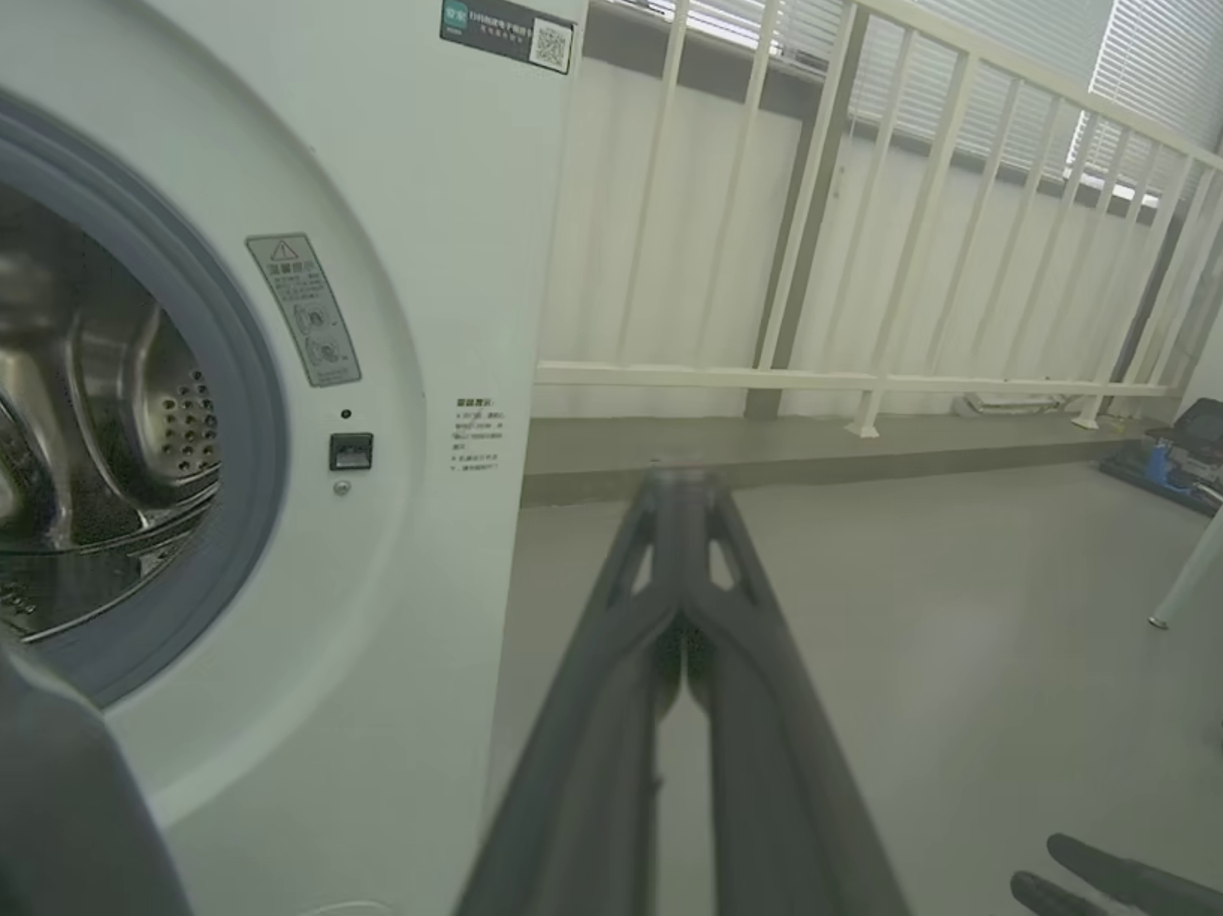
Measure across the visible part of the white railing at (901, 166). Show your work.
Actual size: about 95.1 cm
Edge pixels: (859, 433), (926, 11)
Size in the image = sqrt((926 - 859)^2 + (433 - 11)^2) = 427 px
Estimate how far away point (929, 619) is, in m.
1.26
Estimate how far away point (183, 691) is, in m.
0.40
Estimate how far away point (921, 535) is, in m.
1.57
